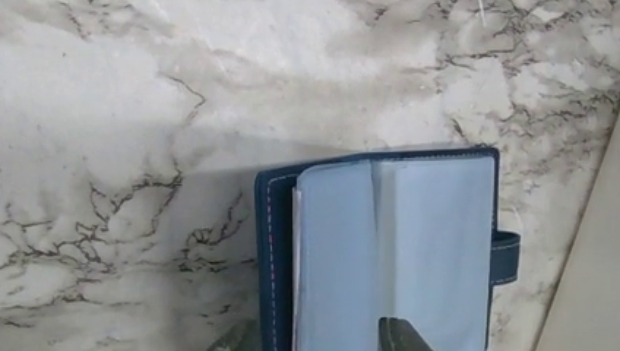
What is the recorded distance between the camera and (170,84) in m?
0.217

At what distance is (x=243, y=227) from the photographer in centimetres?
23.5

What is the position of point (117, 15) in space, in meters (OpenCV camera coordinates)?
(-0.059, -0.049, 0.207)

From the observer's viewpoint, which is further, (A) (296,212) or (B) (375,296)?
(B) (375,296)

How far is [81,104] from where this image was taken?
20.3 centimetres

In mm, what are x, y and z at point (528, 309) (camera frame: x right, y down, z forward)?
(117, 72, 327)

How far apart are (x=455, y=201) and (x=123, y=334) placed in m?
0.141

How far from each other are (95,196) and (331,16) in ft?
0.358

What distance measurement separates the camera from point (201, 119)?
224mm

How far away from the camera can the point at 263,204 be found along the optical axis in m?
0.190

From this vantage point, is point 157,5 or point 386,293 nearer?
point 157,5

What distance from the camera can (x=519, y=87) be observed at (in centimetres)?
30.6

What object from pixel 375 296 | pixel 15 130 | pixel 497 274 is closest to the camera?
pixel 15 130

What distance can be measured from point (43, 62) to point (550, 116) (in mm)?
235

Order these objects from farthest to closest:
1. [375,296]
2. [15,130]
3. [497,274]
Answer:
1. [497,274]
2. [375,296]
3. [15,130]

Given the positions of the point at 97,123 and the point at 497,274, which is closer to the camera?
the point at 97,123

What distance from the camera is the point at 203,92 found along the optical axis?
223 millimetres

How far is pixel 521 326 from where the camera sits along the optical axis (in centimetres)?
32.4

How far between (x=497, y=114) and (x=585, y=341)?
0.125 metres

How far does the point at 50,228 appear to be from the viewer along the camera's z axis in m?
0.201

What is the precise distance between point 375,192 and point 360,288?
0.123 ft

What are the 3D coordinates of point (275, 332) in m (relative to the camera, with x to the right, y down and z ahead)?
(-0.011, 0.049, 0.194)

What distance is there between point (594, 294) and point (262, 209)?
21.1 cm
